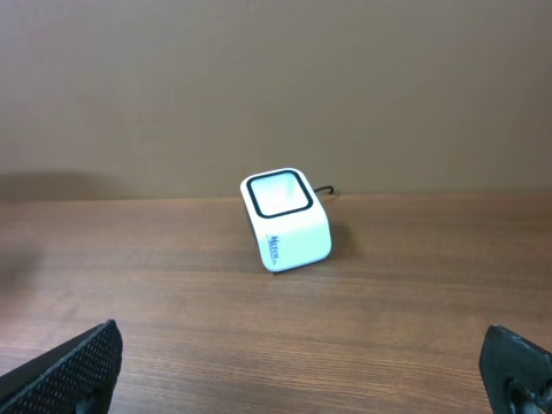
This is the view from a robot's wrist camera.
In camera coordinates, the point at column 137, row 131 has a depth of 68.6 cm.
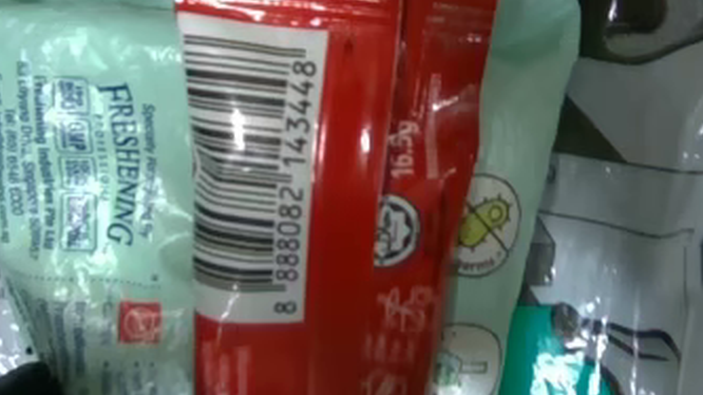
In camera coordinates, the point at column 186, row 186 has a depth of 7.9 cm.
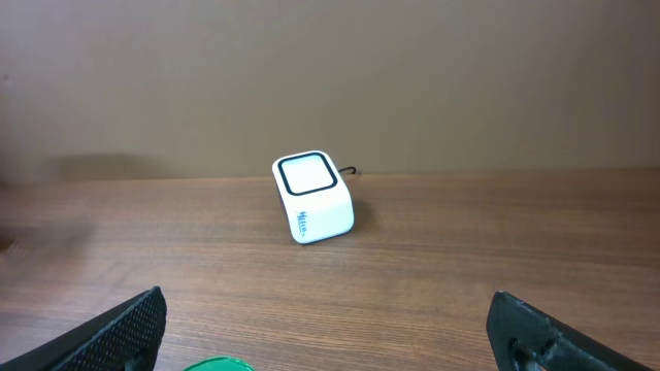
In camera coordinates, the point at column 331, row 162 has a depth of 49.2 cm.
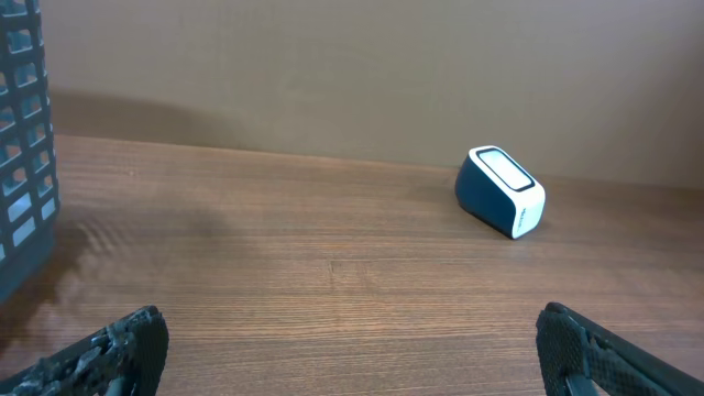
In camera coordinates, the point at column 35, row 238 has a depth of 29.1 cm.
